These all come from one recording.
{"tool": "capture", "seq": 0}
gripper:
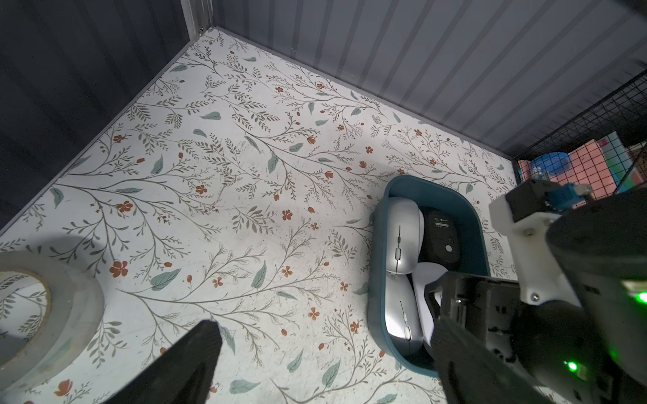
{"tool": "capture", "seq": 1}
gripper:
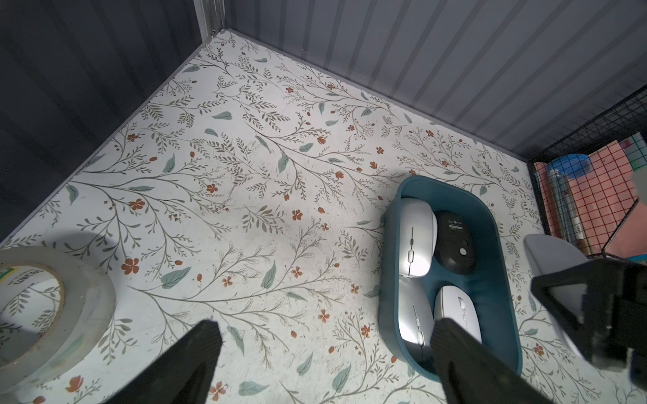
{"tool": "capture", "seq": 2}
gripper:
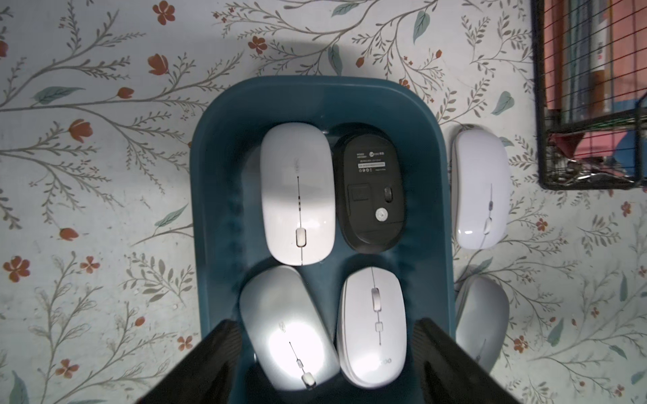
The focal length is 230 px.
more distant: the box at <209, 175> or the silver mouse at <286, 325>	silver mouse
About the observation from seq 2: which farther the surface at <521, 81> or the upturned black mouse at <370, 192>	surface at <521, 81>
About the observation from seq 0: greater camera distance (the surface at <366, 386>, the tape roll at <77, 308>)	surface at <366, 386>
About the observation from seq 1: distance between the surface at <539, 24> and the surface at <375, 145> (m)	0.321
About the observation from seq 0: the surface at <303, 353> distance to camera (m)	0.276
